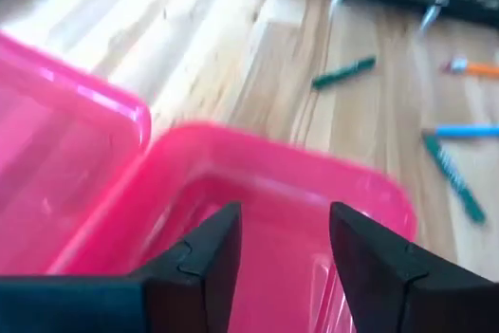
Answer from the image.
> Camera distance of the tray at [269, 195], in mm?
Around 186 millimetres
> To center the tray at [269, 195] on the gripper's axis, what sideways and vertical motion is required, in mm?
Left by 6 millimetres, down by 26 millimetres
